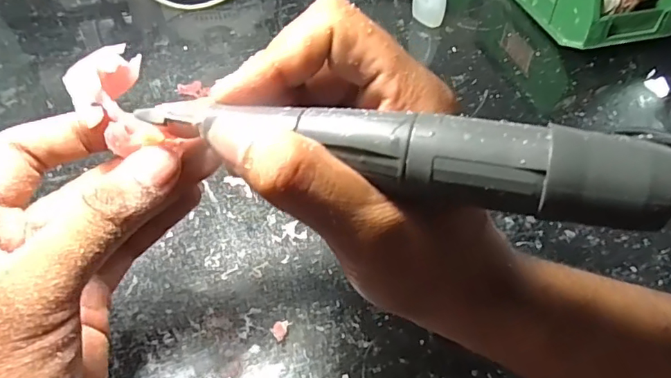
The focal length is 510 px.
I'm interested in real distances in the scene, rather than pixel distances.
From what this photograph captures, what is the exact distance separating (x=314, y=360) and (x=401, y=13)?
34.0 cm

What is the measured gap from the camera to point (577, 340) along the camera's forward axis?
189 millimetres

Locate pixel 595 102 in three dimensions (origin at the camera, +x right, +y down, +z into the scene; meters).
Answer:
(0.212, -0.070, 0.397)

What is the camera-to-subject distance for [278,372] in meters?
0.26

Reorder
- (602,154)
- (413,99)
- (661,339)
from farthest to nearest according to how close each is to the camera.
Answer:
1. (661,339)
2. (413,99)
3. (602,154)

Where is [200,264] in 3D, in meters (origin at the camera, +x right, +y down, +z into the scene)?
(-0.075, 0.042, 0.298)

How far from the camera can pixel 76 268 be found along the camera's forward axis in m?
0.17

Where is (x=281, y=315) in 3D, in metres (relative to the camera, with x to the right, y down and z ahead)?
(-0.028, 0.067, 0.276)

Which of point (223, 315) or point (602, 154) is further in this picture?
point (223, 315)

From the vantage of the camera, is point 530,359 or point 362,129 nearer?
point 362,129

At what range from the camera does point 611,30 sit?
41.3 centimetres

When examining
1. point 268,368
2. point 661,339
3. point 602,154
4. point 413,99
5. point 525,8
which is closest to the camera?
point 602,154

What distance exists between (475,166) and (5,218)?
165 millimetres

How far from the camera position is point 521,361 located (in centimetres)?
20.0

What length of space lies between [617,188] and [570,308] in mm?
76

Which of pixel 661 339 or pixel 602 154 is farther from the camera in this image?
pixel 661 339

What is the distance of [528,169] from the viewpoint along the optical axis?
137mm

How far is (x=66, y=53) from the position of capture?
1.398 ft

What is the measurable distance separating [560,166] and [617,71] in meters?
0.36

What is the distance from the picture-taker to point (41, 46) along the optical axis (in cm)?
43.1

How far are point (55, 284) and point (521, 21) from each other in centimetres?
45.8

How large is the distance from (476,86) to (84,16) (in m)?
0.34

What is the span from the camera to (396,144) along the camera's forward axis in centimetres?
14.8
